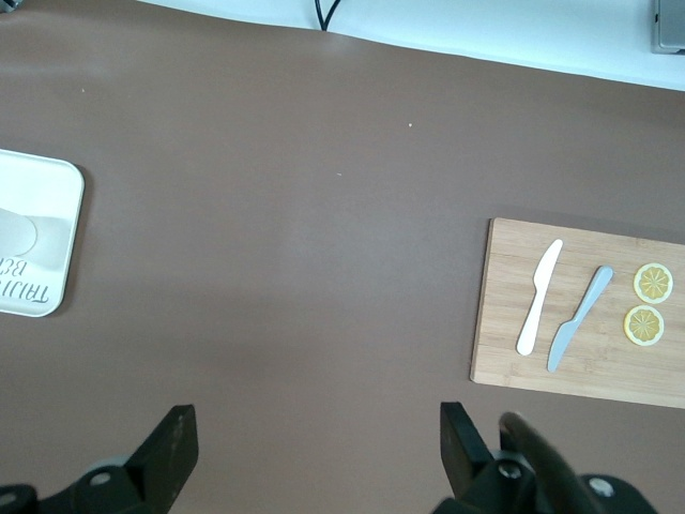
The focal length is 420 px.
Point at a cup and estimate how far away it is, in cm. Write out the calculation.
Pixel: (17, 229)
Opposite edges: (18, 214), (18, 255)
Apparent size = 255 − 214 = 41 px
Real size ≈ 5.7 cm
Depth = focal length × real size / apparent size = 420 × 5.7 / 41 = 58.4 cm
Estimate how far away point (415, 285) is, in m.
0.599
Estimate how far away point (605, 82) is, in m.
0.620
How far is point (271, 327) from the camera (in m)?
0.590
